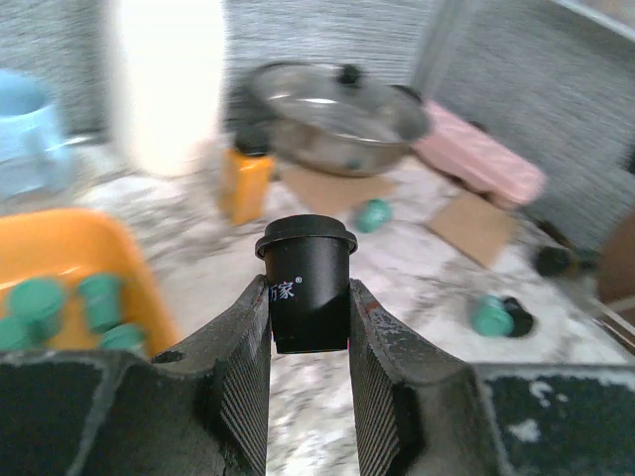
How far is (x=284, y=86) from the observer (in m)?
0.597

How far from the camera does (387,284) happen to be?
1.456 feet

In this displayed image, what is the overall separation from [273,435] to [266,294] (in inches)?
8.50

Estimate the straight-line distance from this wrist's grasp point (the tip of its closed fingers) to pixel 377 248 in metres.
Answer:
0.342

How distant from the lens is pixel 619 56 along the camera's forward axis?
0.565m

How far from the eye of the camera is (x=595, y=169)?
24.55 inches

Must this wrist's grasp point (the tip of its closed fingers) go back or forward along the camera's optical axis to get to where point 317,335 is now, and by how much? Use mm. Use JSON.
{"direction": "back", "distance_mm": 23}

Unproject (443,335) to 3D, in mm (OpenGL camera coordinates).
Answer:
(133, -102, -411)

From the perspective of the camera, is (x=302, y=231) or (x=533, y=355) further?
(x=533, y=355)

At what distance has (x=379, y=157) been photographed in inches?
20.19

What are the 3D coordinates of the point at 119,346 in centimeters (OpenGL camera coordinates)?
(-14.2, -7.7, -27.7)

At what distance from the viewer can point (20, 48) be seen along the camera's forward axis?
0.432 meters

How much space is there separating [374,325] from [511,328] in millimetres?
389

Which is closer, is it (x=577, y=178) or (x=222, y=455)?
(x=222, y=455)

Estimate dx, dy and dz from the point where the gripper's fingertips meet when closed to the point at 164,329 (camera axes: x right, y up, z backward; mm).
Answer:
(-99, -44, -116)

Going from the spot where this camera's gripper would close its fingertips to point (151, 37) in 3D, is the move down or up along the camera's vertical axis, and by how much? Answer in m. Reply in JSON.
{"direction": "up", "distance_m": 0.205}

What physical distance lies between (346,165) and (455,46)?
0.422 meters

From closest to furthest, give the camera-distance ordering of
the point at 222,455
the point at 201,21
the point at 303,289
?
1. the point at 222,455
2. the point at 303,289
3. the point at 201,21

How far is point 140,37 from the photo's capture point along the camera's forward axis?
1.169ft

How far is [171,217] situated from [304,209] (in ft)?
0.528

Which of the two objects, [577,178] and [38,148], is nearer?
[38,148]

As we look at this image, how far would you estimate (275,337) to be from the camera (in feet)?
0.393

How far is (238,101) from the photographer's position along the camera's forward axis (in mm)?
596

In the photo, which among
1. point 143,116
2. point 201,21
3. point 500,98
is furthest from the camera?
point 500,98

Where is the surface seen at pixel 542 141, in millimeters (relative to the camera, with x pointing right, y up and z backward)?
(393, 171, -672)

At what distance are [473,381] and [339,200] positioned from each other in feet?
1.610

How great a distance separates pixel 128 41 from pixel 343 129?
1.162 feet
